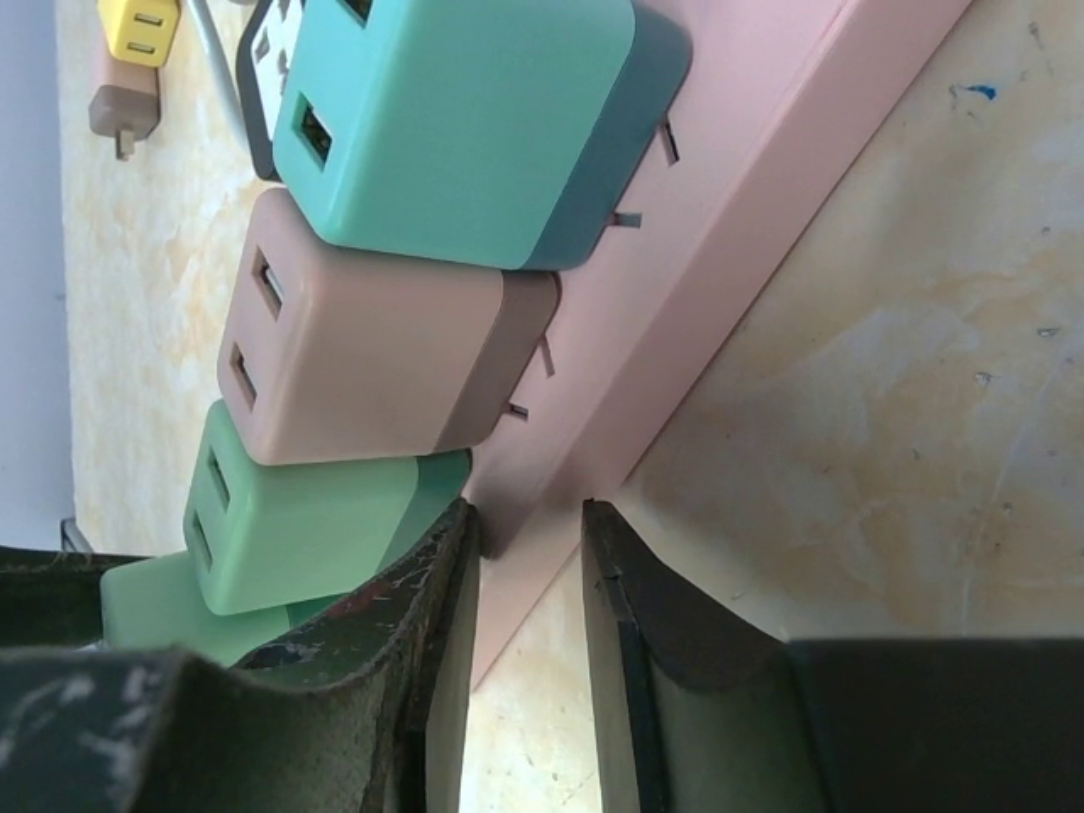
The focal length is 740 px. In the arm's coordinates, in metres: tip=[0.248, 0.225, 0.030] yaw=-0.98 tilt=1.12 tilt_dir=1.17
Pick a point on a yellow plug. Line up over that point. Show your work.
Yellow plug: at (134, 43)
Going straight down, the gripper lands at: (536, 512)
Offset right in the picture ≈ -0.299 m
Offset up in the picture ≈ 0.199 m
Picture right, in the arm's axes = (cos(yaw), sin(yaw)) = (cos(-0.98), sin(-0.98)) = (0.557, -0.830)
Picture up, in the arm's axes = (-sin(yaw), cos(yaw)) = (0.830, 0.557)
Move = offset right × picture right + offset up × picture up = -0.299 × (0.557, -0.830) + 0.199 × (0.830, 0.557) = (-0.001, 0.359) m
Goal = tip + move = (0.248, 0.225) + (-0.001, 0.359) = (0.247, 0.584) m
Distance to move = √((-0.001)² + 0.359²) = 0.359 m
Already lined up (within 0.02 m)? 0.359 ≥ 0.02, so no
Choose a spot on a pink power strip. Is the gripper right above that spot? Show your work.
Pink power strip: at (807, 66)
Going straight down, the gripper lands at: (536, 512)
Offset right in the picture ≈ 0.064 m
Offset up in the picture ≈ 0.065 m
Picture right, in the arm's axes = (cos(yaw), sin(yaw)) = (cos(-0.98), sin(-0.98)) = (0.557, -0.830)
Picture up, in the arm's axes = (-sin(yaw), cos(yaw)) = (0.830, 0.557)
Move = offset right × picture right + offset up × picture up = 0.064 × (0.557, -0.830) + 0.065 × (0.830, 0.557) = (0.090, -0.017) m
Goal = tip + move = (0.248, 0.225) + (0.090, -0.017) = (0.338, 0.208) m
Distance to move = √(0.090² + (-0.017)²) = 0.092 m
Lined up (within 0.02 m)? 0.092 ≥ 0.02, so no
